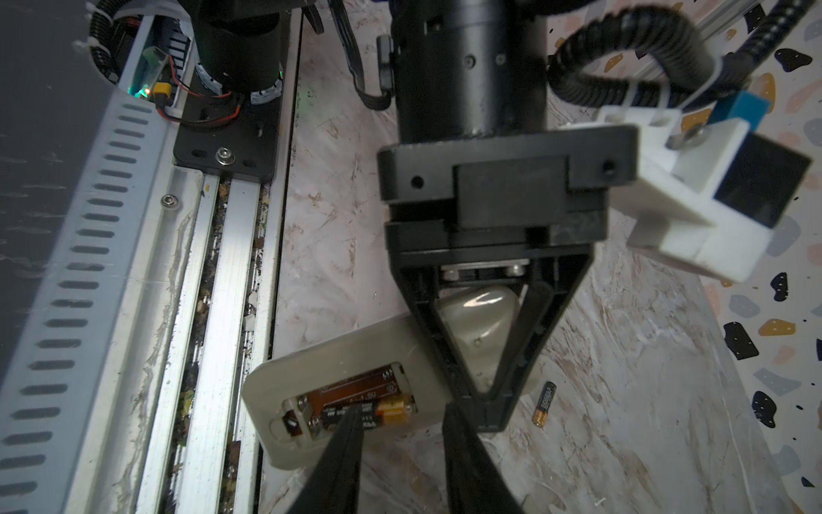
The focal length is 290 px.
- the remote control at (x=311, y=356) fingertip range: 0.053m
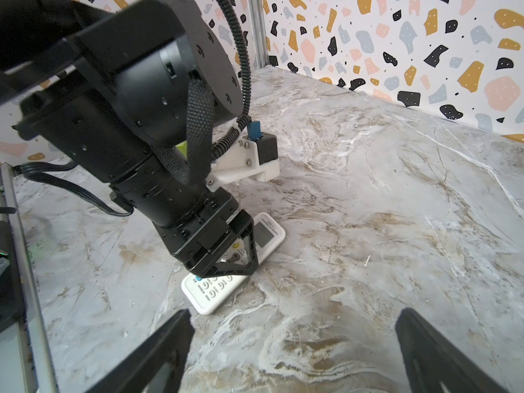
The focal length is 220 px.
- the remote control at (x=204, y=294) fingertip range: 0.201m
